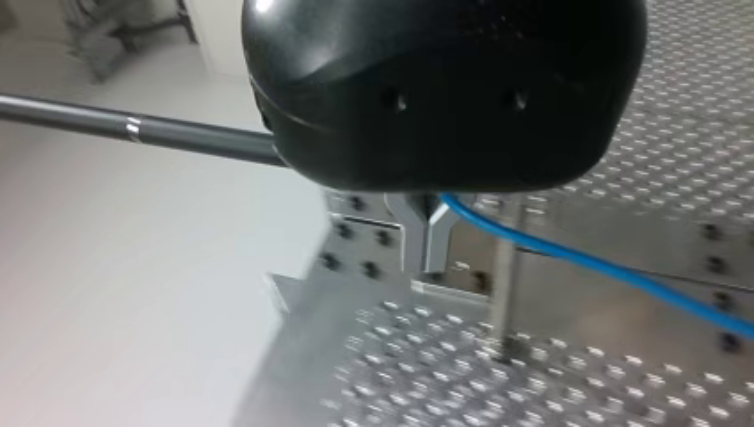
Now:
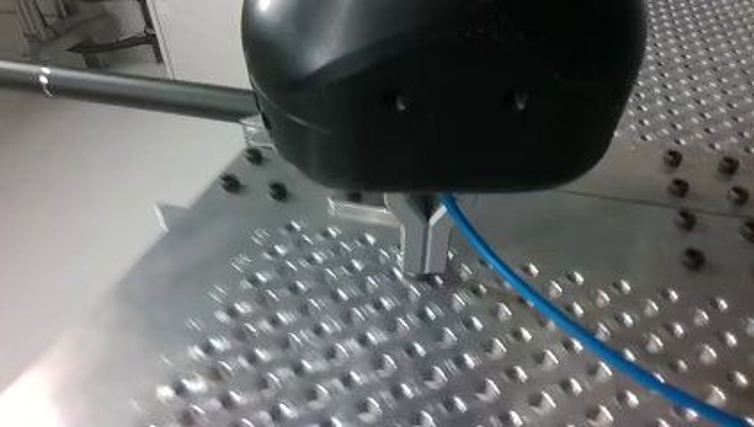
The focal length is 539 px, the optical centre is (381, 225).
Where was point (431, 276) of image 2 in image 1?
[511, 358]
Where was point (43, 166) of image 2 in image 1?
[92, 154]
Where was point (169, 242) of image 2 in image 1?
[293, 322]
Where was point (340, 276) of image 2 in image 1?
[438, 357]
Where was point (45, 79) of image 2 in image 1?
[134, 128]
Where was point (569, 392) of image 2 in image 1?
out of view
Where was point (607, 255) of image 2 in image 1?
[657, 337]
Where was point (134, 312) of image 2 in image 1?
[278, 391]
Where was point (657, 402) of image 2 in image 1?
out of view
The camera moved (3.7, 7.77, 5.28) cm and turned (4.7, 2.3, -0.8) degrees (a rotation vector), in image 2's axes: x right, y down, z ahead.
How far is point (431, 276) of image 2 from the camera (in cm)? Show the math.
In image 1: (511, 358)
Lens distortion: small
With the camera's turn undone = (511, 358) rotated by (-4.7, -2.3, 0.8) degrees = (489, 406)
Parallax in y = 406 − 276 = 130 px
Pixels from centre = 406 − 225 = 181 px
Depth = (focal length × move down − pixels from centre × move ahead) / parallax = (539 × 7.77 − 181 × 5.28) / 130 = (4188.03 − 955.68) / 130 = 3232.35 / 130 = 24.9 cm
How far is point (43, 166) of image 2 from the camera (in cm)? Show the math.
In image 1: (92, 154)
Lens distortion: small
With the camera's turn undone = (92, 154) rotated by (-4.7, -2.3, 0.8) degrees = (67, 193)
Parallax in y = 193 − 166 = 27 px
Pixels from centre = 193 − 225 = -32 px
Depth = (focal length × move down − pixels from centre × move ahead) / parallax = (539 × 7.77 − (-32) × 5.28) / 27 = (4188.03 − (-168.96)) / 27 = 4356.99 / 27 = 161.4 cm
